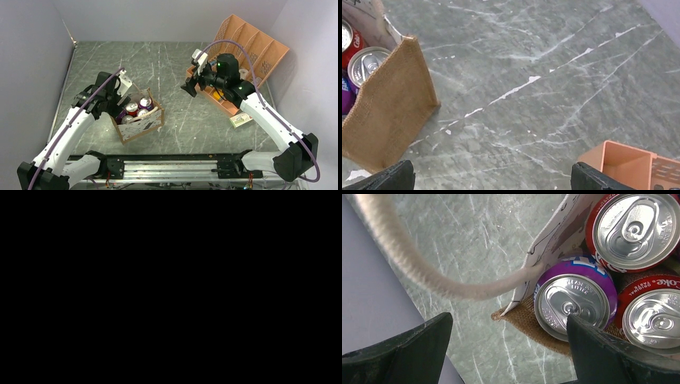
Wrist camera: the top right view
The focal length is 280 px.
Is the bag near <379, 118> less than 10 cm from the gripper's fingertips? No
